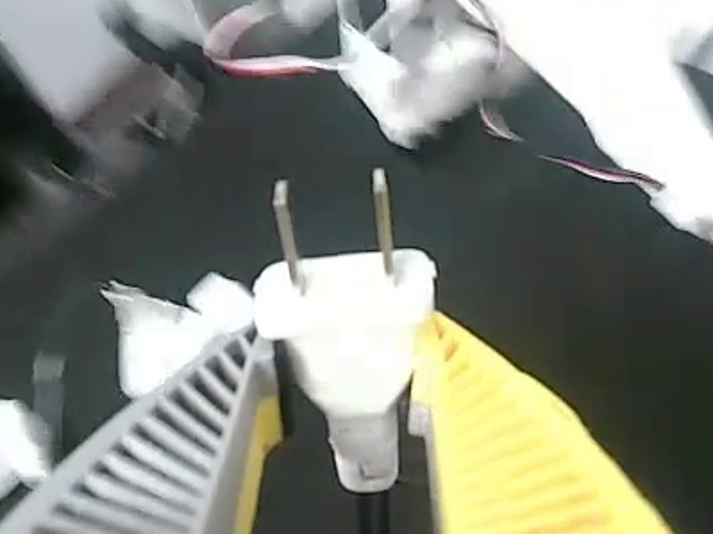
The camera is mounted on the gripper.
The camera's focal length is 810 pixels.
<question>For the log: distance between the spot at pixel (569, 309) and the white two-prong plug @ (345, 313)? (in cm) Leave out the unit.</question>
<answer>29.0</answer>
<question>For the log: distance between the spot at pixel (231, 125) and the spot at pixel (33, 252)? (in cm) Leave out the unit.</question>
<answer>15.8</answer>
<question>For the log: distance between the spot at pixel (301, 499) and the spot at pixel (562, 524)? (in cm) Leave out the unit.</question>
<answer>29.6</answer>
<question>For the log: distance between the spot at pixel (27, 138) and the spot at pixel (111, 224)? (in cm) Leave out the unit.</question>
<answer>120.1</answer>
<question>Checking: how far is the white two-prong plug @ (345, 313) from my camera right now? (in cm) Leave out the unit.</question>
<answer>12.4</answer>
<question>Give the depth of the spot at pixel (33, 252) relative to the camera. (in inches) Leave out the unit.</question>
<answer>21.3</answer>
